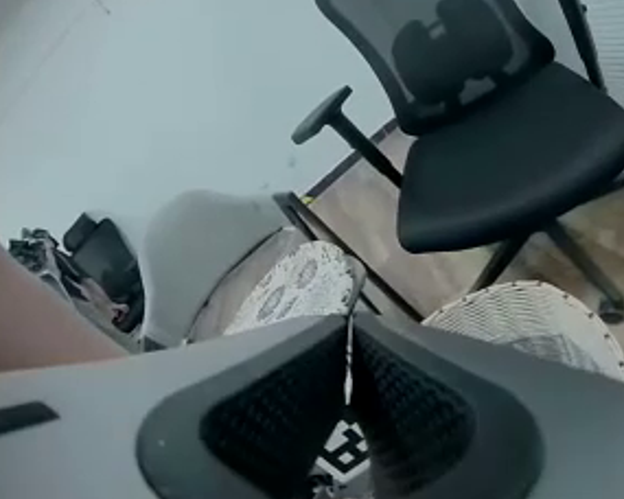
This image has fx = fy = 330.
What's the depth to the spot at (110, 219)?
2.50 meters
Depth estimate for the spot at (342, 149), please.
2.36 meters
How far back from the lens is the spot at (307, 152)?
2.35 meters
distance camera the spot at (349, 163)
2.41 meters
